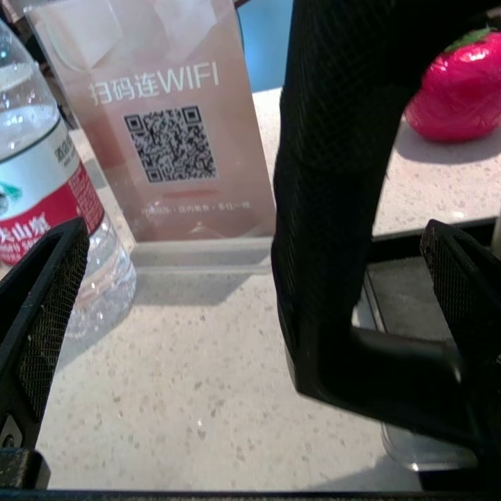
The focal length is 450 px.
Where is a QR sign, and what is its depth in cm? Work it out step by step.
Location: (167, 131)
Opposite edges: (165, 109), (176, 180)
Size in the image = √((176 - 165)² + (180 - 109)²) = 72 px
Real size ≈ 4.2 cm
Depth = focal length × real size / size in the image = 450 × 4.2 / 72 = 26.2 cm
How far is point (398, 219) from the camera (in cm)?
27.9
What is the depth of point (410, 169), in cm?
31.4
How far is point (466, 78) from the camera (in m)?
0.286
